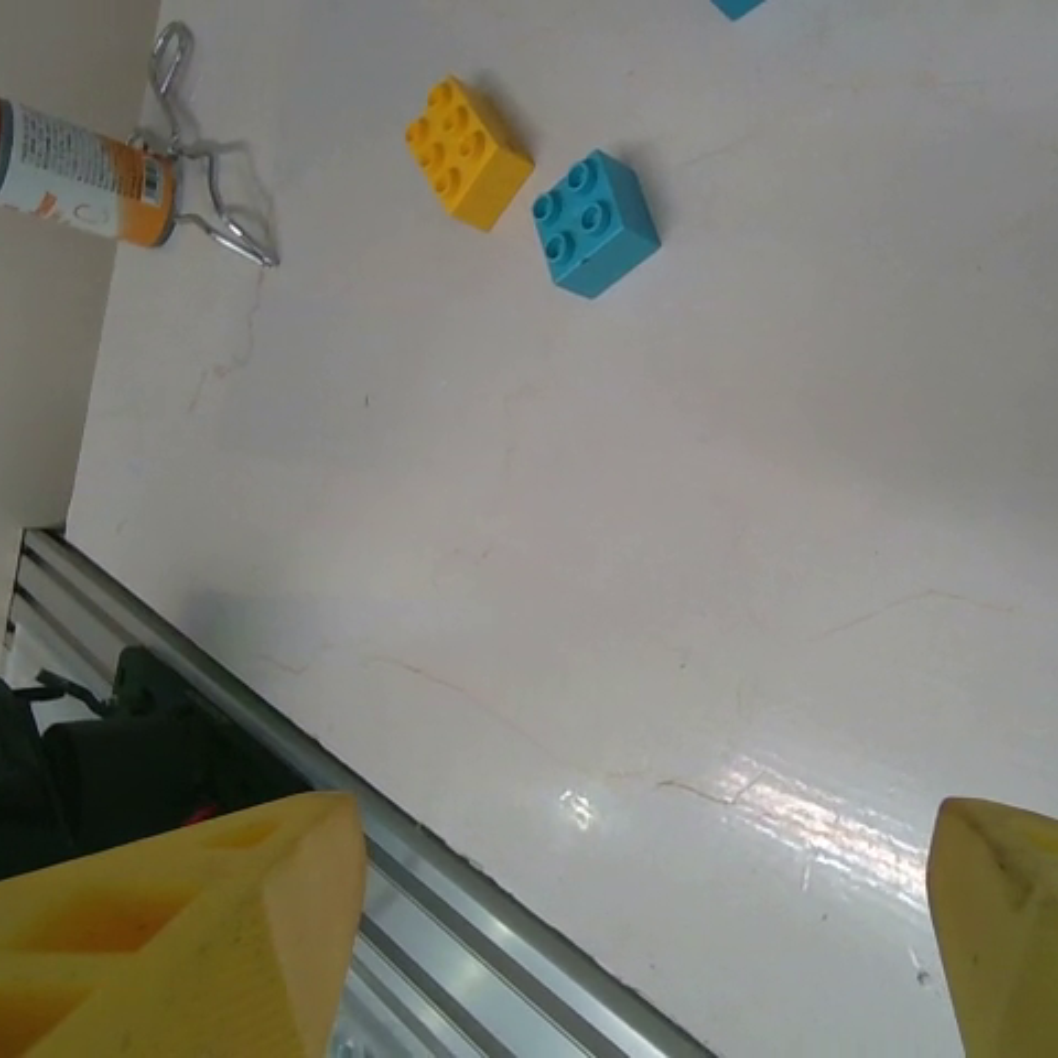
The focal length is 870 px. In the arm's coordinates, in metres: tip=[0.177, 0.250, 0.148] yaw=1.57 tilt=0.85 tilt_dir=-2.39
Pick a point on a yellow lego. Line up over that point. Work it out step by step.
Yellow lego: at (468, 153)
Going straight down, the gripper lands at: (1005, 726)
Error right in the picture ≈ -0.168 m
Error up in the picture ≈ 0.190 m
Picture right, in the arm's axes = (cos(yaw), sin(yaw)) = (cos(1.57), sin(1.57)) = (0.001, 1.000)
Picture up, in the arm's axes = (-sin(yaw), cos(yaw)) = (-1.000, 0.001)
Move = error right × picture right + error up × picture up = -0.168 × (0.001, 1.000) + 0.190 × (-1.000, 0.001) = (-0.190, -0.168) m
New position = tip + move = (0.177, 0.250) + (-0.190, -0.168) = (-0.013, 0.082) m
Distance to move = √((-0.190)² + (-0.168)²) = 0.254 m
Already lined up (within 0.02 m)? 0.254 ≥ 0.02, so no
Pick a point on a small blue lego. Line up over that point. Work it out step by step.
Small blue lego: at (596, 221)
Going straight down, the gripper lands at: (1005, 726)
Error right in the picture ≈ -0.108 m
Error up in the picture ≈ 0.147 m
Picture right, in the arm's axes = (cos(yaw), sin(yaw)) = (cos(1.57), sin(1.57)) = (0.001, 1.000)
Picture up, in the arm's axes = (-sin(yaw), cos(yaw)) = (-1.000, 0.001)
Move = error right × picture right + error up × picture up = -0.108 × (0.001, 1.000) + 0.147 × (-1.000, 0.001) = (-0.147, -0.108) m
New position = tip + move = (0.177, 0.250) + (-0.147, -0.108) = (0.030, 0.142) m
Distance to move = √((-0.147)² + (-0.108)²) = 0.182 m
Already lined up (within 0.02 m)? 0.182 ≥ 0.02, so no
